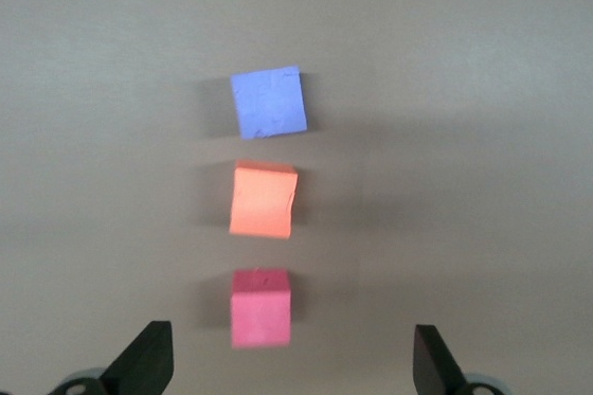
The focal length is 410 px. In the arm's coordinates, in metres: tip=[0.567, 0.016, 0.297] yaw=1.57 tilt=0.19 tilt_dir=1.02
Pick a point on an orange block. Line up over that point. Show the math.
Orange block: at (264, 183)
Where the gripper would land: (268, 210)
Error right in the picture ≈ -0.003 m
Error up in the picture ≈ 0.027 m
Picture right, in the arm's axes = (cos(yaw), sin(yaw)) = (cos(1.57), sin(1.57)) = (0.001, 1.000)
Picture up, in the arm's axes = (-sin(yaw), cos(yaw)) = (-1.000, 0.001)
Move = error right × picture right + error up × picture up = -0.003 × (0.001, 1.000) + 0.027 × (-1.000, 0.001) = (-0.027, -0.003) m
Target = tip + move = (0.567, 0.016) + (-0.027, -0.003) = (0.540, 0.013) m
Distance to move = √((-0.027)² + (-0.003)²) = 0.027 m
Lined up already (within 0.02 m)? 0.027 ≥ 0.02, so no
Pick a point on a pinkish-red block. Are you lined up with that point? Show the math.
Pinkish-red block: at (261, 291)
Where the gripper would land: (268, 210)
Error right in the picture ≈ -0.011 m
Error up in the picture ≈ -0.086 m
Picture right, in the arm's axes = (cos(yaw), sin(yaw)) = (cos(1.57), sin(1.57)) = (0.001, 1.000)
Picture up, in the arm's axes = (-sin(yaw), cos(yaw)) = (-1.000, 0.001)
Move = error right × picture right + error up × picture up = -0.011 × (0.001, 1.000) + (-0.086) × (-1.000, 0.001) = (0.086, -0.011) m
Target = tip + move = (0.567, 0.016) + (0.086, -0.011) = (0.653, 0.005) m
Distance to move = √(0.086² + (-0.011)²) = 0.087 m
Lined up (within 0.02 m)? 0.087 ≥ 0.02, so no
